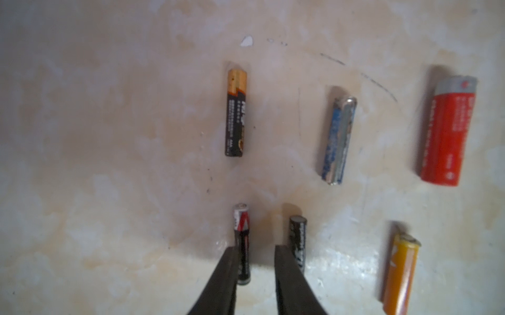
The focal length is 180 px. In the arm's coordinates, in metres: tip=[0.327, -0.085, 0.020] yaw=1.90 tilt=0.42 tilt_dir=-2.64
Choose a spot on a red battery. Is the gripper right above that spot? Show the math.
Red battery: at (453, 101)
Going straight down, the gripper lands at: (255, 243)
Offset right in the picture: about 0.093 m
Offset up in the picture: about 0.074 m
Picture right, in the arm's axes = (cos(yaw), sin(yaw)) = (cos(1.90), sin(1.90)) = (-0.323, 0.946)
Picture up, in the arm's axes = (-sin(yaw), cos(yaw)) = (-0.946, -0.323)
Move = offset right * picture right + offset up * picture up = 0.093 * (-0.323, 0.946) + 0.074 * (-0.946, -0.323) = (-0.100, 0.064) m
Goal = tip + move = (0.327, -0.085) + (-0.100, 0.064) = (0.227, -0.021) m
Length of the move = sqrt((-0.100)^2 + 0.064^2) = 0.119 m
Lined up (within 0.02 m)? 0.119 >= 0.02, so no
